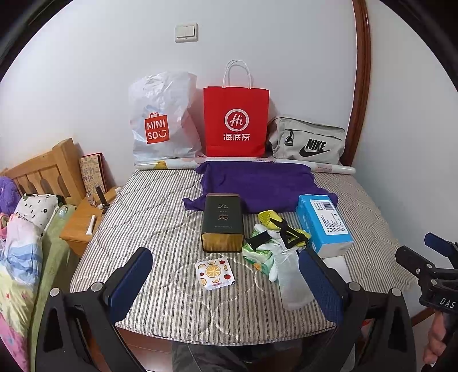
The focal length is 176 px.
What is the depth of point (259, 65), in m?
0.540
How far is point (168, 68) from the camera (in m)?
0.524
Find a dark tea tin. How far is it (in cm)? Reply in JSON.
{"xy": [221, 223], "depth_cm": 32.8}
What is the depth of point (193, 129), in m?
0.586
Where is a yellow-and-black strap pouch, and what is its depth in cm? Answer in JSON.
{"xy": [280, 226], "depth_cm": 29.3}
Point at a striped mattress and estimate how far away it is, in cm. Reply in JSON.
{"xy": [148, 217], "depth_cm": 42.0}
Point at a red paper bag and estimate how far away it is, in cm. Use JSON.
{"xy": [236, 123], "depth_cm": 58.2}
